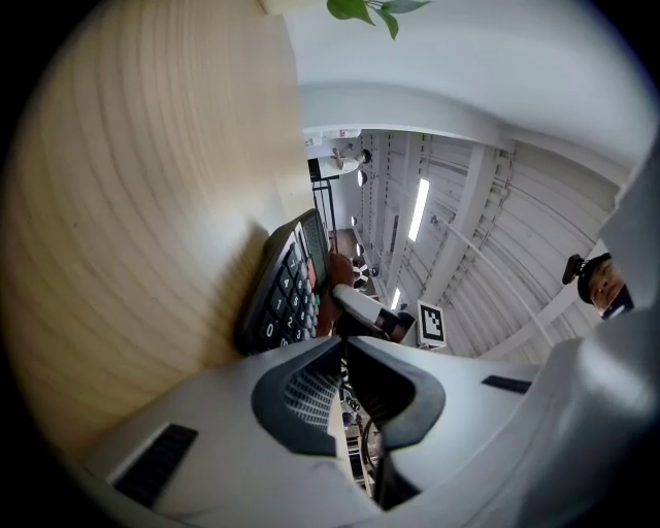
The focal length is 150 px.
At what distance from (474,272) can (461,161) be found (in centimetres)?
185.2

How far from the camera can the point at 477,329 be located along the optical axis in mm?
2021

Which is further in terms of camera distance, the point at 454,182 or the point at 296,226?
the point at 454,182

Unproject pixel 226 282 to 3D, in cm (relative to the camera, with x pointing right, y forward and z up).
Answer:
(-5.9, 6.9, -1.2)

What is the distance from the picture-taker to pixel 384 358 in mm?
73

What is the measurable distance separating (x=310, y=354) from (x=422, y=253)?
12.818ft

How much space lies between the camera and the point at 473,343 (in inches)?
81.96

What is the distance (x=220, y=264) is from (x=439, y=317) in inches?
11.33

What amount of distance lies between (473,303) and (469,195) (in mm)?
1797

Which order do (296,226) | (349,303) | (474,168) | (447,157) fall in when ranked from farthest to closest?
(447,157) → (474,168) → (349,303) → (296,226)

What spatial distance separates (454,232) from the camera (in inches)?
81.16

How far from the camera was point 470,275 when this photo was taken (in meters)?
2.211

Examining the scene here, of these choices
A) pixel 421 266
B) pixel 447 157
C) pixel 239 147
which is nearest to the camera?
pixel 239 147

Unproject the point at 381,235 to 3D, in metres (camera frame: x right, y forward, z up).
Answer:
(1.238, 4.707, 0.727)

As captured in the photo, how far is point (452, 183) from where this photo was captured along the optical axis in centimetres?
223.7

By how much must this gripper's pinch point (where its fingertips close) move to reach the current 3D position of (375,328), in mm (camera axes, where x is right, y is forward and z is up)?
(39, 89, -41)

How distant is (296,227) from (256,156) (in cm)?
7.7

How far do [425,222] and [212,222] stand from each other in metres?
3.756

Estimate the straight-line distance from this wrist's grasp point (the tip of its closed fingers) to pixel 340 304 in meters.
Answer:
0.103

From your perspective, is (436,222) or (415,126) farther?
(436,222)

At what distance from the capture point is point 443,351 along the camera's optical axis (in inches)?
114.64

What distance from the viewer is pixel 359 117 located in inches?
33.85

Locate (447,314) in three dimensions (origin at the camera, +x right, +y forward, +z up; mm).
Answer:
(2276, 2870, -1187)

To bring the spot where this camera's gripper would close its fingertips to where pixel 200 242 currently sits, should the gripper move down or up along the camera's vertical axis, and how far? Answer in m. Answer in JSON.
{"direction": "up", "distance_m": 0.061}

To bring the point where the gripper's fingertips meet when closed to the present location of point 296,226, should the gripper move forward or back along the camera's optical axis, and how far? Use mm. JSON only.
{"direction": "forward", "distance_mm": 36}

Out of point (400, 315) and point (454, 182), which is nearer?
point (400, 315)

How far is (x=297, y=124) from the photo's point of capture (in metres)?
0.362
